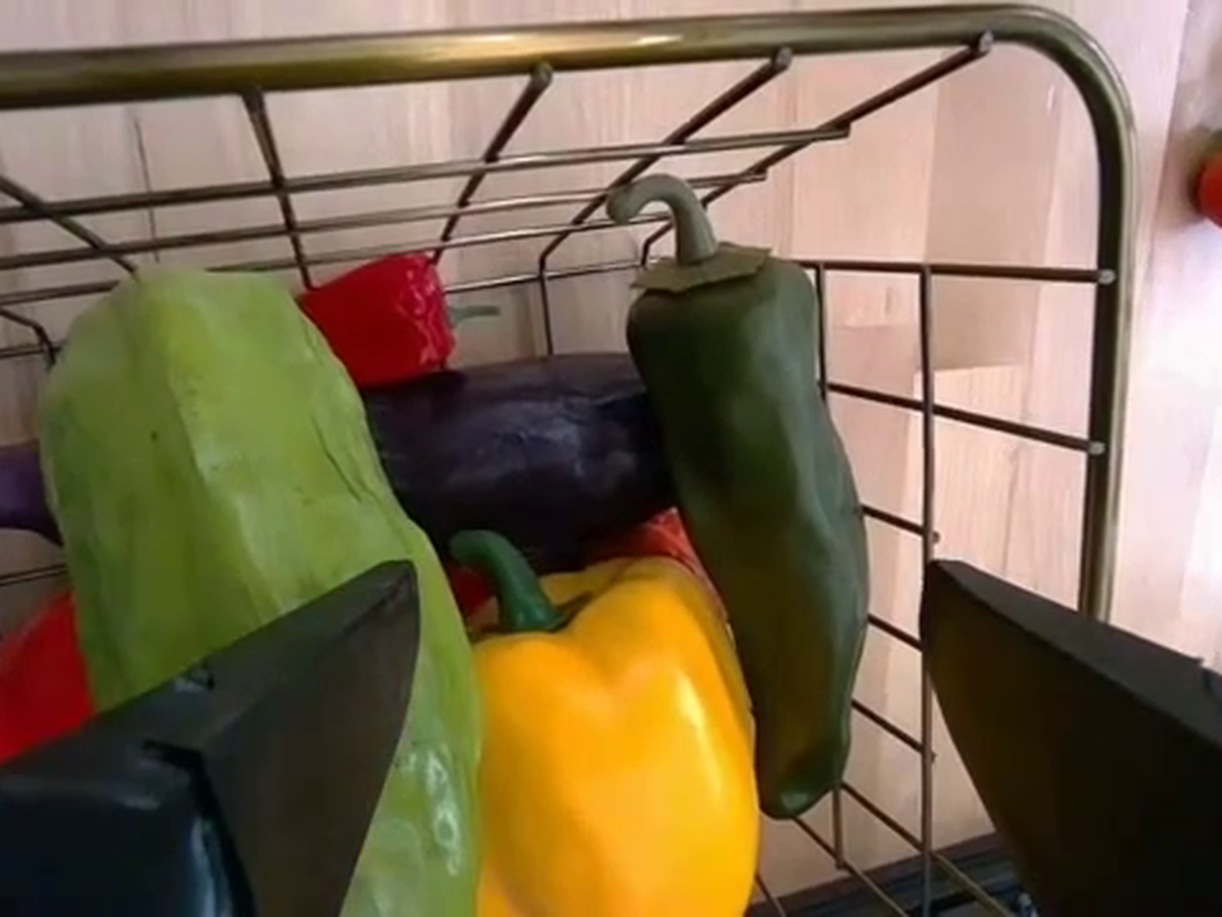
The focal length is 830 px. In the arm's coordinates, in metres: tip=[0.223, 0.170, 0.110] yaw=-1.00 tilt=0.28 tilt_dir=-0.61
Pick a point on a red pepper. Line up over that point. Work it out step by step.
Red pepper: at (385, 319)
Where the gripper would land: (560, 454)
Error right in the image ≈ -0.036 m
Error up in the image ≈ 0.029 m
Image right, in the arm's axes = (cos(yaw), sin(yaw)) = (cos(-1.00), sin(-1.00)) = (0.540, -0.841)
Image up, in the arm's axes = (-sin(yaw), cos(yaw)) = (0.841, 0.540)
Move = error right * image right + error up * image up = -0.036 * (0.540, -0.841) + 0.029 * (0.841, 0.540) = (0.005, 0.046) m
Goal = tip + move = (0.223, 0.170) + (0.005, 0.046) = (0.228, 0.216) m
Distance to move = sqrt(0.005^2 + 0.046^2) = 0.046 m
Lined up to begin with (within 0.02 m)? 0.046 >= 0.02, so no
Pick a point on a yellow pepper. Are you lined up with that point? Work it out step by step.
Yellow pepper: at (617, 778)
Where the gripper would land: (560, 454)
Error right in the image ≈ -0.003 m
Error up in the image ≈ -0.045 m
Image right, in the arm's axes = (cos(yaw), sin(yaw)) = (cos(-1.00), sin(-1.00)) = (0.540, -0.841)
Image up, in the arm's axes = (-sin(yaw), cos(yaw)) = (0.841, 0.540)
Move = error right * image right + error up * image up = -0.003 * (0.540, -0.841) + (-0.045) * (0.841, 0.540) = (-0.039, -0.022) m
Goal = tip + move = (0.223, 0.170) + (-0.039, -0.022) = (0.184, 0.148) m
Distance to move = sqrt((-0.039)^2 + (-0.022)^2) = 0.045 m
Lined up (within 0.02 m)? 0.045 >= 0.02, so no
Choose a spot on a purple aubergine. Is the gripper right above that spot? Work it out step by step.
Purple aubergine: at (520, 454)
Where the gripper would land: (560, 454)
Error right in the image ≈ -0.009 m
Error up in the image ≈ 0.000 m
Image right, in the arm's axes = (cos(yaw), sin(yaw)) = (cos(-1.00), sin(-1.00)) = (0.540, -0.841)
Image up, in the arm's axes = (-sin(yaw), cos(yaw)) = (0.841, 0.540)
Move = error right * image right + error up * image up = -0.009 * (0.540, -0.841) + 0.000 * (0.841, 0.540) = (-0.005, 0.008) m
Goal = tip + move = (0.223, 0.170) + (-0.005, 0.008) = (0.218, 0.178) m
Distance to move = sqrt((-0.005)^2 + 0.008^2) = 0.009 m
Lined up (within 0.02 m)? 0.009 < 0.02, so yes
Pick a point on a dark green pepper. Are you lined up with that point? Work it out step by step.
Dark green pepper: at (724, 314)
Where the gripper would land: (560, 454)
Error right in the image ≈ 0.022 m
Error up in the image ≈ 0.033 m
Image right, in the arm's axes = (cos(yaw), sin(yaw)) = (cos(-1.00), sin(-1.00)) = (0.540, -0.841)
Image up, in the arm's axes = (-sin(yaw), cos(yaw)) = (0.841, 0.540)
Move = error right * image right + error up * image up = 0.022 * (0.540, -0.841) + 0.033 * (0.841, 0.540) = (0.040, -0.001) m
Goal = tip + move = (0.223, 0.170) + (0.040, -0.001) = (0.263, 0.169) m
Distance to move = sqrt(0.040^2 + (-0.001)^2) = 0.040 m
Lined up (within 0.02 m)? 0.040 >= 0.02, so no
